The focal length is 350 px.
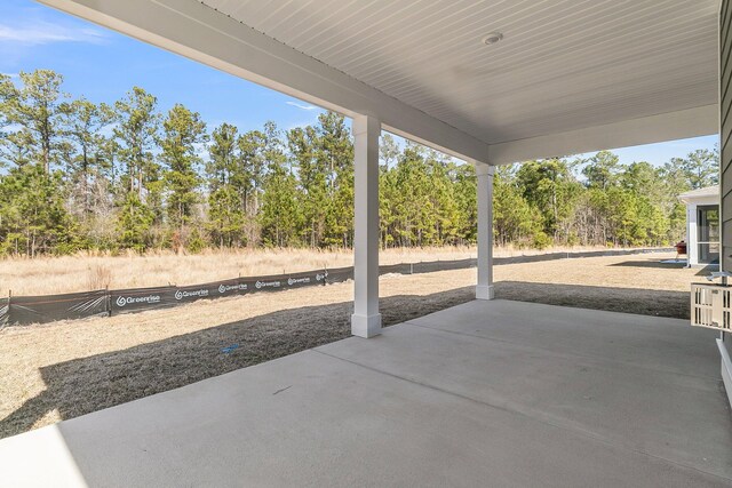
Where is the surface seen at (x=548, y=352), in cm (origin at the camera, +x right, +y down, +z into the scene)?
(179, 106, 339)

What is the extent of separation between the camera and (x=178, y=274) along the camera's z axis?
24.4 feet

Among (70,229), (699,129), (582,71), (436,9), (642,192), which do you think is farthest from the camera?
(642,192)

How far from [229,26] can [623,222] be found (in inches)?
1112

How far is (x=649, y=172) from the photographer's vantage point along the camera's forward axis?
29859 mm

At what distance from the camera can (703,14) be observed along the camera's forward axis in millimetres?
2598

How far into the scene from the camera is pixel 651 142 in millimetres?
4898

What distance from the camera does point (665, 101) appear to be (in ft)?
14.0

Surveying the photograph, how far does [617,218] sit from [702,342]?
80.6 ft

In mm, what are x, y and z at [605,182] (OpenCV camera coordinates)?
(20258, -5222, 29281)

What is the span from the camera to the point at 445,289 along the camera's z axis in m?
8.32

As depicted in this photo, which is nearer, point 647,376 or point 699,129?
point 647,376

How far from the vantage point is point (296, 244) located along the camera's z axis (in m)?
10.5

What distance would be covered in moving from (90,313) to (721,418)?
6910mm

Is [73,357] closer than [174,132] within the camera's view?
Yes

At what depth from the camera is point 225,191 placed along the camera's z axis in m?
9.76

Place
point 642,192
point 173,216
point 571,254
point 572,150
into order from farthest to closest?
point 642,192 → point 571,254 → point 173,216 → point 572,150

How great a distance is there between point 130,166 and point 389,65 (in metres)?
7.43

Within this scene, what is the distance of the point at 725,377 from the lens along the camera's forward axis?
243 cm

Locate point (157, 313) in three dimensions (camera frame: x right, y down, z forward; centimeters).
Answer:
(-344, 115, 571)

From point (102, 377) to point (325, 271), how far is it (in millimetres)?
5639

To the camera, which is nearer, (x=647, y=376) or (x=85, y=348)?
(x=647, y=376)

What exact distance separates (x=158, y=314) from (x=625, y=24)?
682cm
